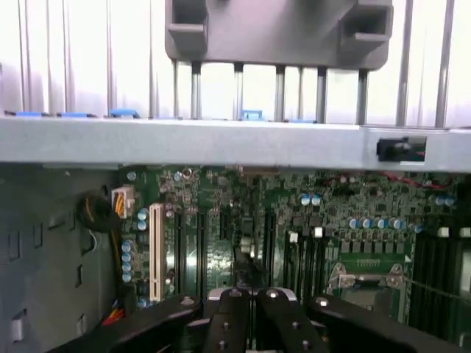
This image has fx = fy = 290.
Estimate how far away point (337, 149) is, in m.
0.111
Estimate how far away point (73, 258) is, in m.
0.200
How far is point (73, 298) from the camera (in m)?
0.201
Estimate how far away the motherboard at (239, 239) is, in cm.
27.2
